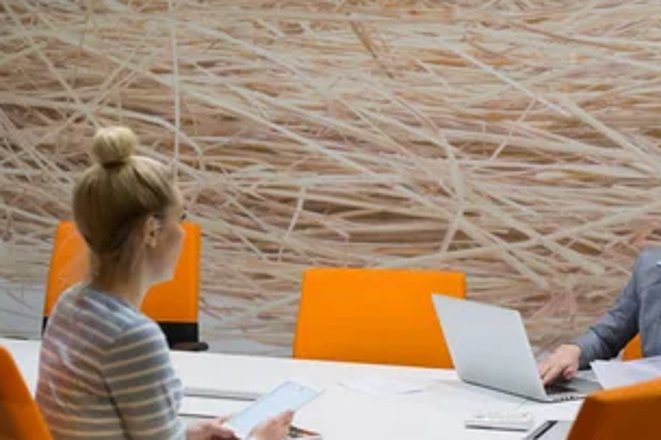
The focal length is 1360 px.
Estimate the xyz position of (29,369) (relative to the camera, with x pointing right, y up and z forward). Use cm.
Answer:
(-45, -22, 202)

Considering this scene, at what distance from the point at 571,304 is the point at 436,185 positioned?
1.87 ft

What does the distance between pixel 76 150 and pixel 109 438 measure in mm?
458

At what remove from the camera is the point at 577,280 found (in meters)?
4.03

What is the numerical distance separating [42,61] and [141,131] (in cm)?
20

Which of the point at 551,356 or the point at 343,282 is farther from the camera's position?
the point at 343,282

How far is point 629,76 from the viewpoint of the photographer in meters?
4.24

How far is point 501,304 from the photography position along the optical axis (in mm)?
3402

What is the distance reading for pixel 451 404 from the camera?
120 inches

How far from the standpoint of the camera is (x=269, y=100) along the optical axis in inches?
120

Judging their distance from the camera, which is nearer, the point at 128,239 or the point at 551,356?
the point at 128,239

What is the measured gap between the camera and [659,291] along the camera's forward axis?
11.6 ft

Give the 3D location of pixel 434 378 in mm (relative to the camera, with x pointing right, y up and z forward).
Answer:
(257, -391, 3344)

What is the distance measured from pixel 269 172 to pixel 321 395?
61cm

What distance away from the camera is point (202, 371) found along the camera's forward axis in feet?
10.5

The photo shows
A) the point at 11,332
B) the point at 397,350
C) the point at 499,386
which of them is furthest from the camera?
the point at 397,350

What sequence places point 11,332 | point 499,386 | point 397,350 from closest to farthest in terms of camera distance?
point 11,332 → point 499,386 → point 397,350

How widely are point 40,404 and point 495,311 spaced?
1.33 metres

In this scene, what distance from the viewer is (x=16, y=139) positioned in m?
2.04

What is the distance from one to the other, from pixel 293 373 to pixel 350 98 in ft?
2.94

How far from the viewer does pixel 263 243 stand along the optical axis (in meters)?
3.25

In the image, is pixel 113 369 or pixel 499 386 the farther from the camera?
pixel 499 386

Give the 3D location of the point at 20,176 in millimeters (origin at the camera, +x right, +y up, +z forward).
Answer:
(-455, 63, 1999)
